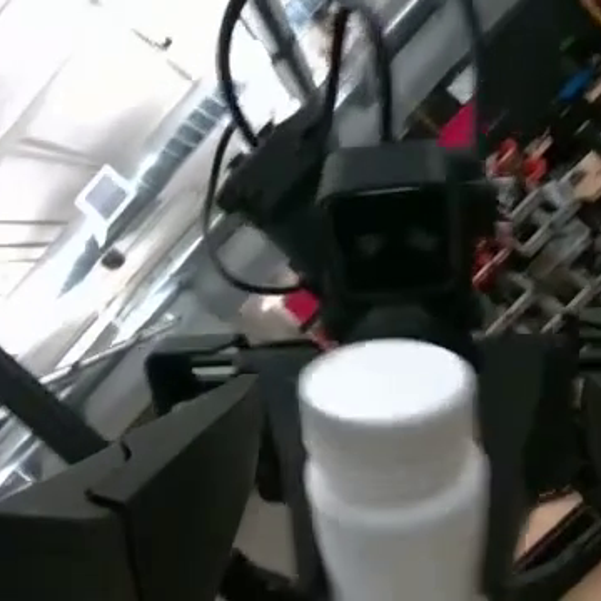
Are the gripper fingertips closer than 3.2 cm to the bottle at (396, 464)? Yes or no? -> Yes
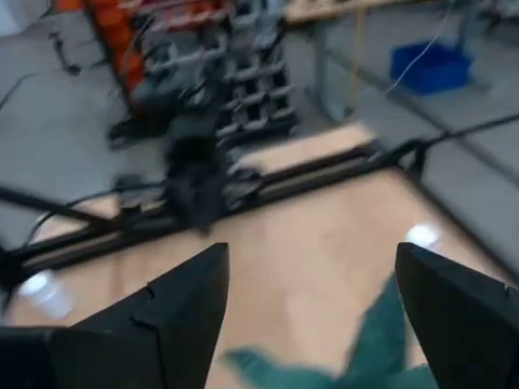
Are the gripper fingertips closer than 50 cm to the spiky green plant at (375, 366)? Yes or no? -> Yes
